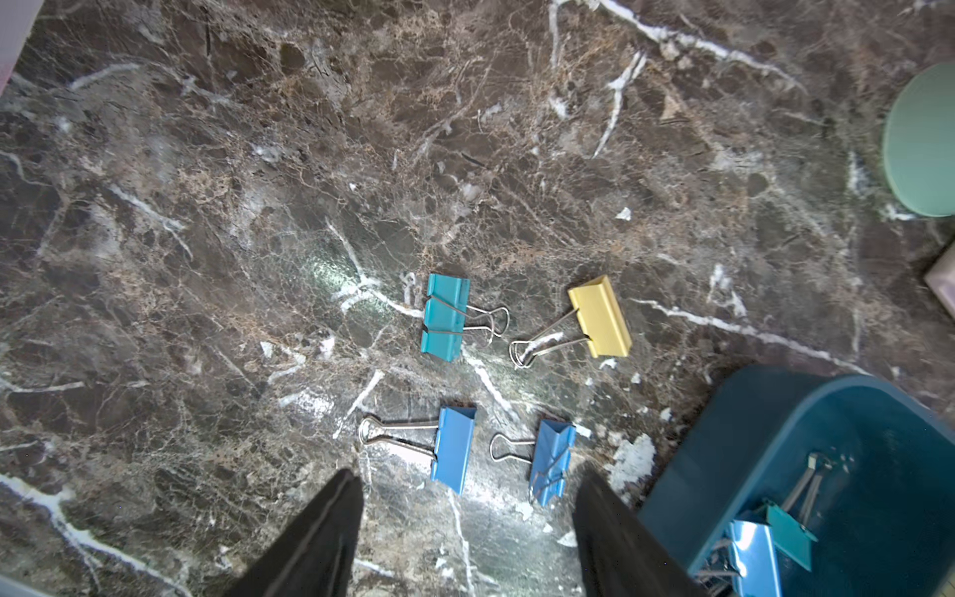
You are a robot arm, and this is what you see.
Up or down in the image: which way must the yellow binder clip seen at x=602, y=322 move to reach the blue clip seen at x=555, y=434?
=> down
As pictured, is the yellow binder clip seen at x=602, y=322 to the left or the right of the gripper fingers?
=> right
hand right of the blue clip seen at x=555, y=434? (Y/N)
=> N
After a forward step of 6 cm, would the gripper's fingertips sit short of the blue clip seen at x=555, y=434? (Y/N)
=> Y
